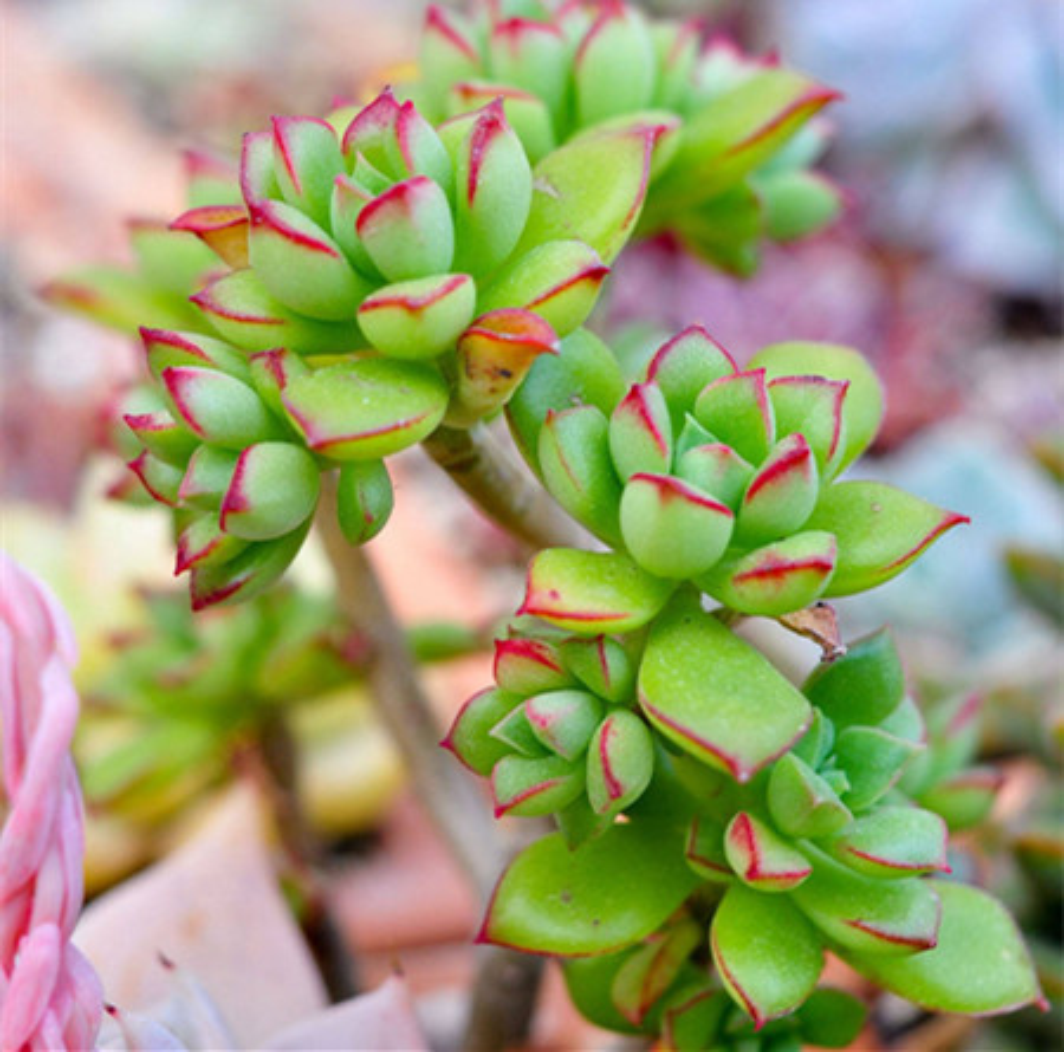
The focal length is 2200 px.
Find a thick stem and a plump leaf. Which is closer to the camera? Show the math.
Thick stem: at (410, 710), depth ≈ 30.2 cm
Plump leaf: at (589, 892), depth ≈ 23.1 cm
Depths: 23.1 < 30.2
Answer: plump leaf
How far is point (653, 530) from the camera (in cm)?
20.9
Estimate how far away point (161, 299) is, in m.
0.285
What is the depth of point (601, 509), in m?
0.220
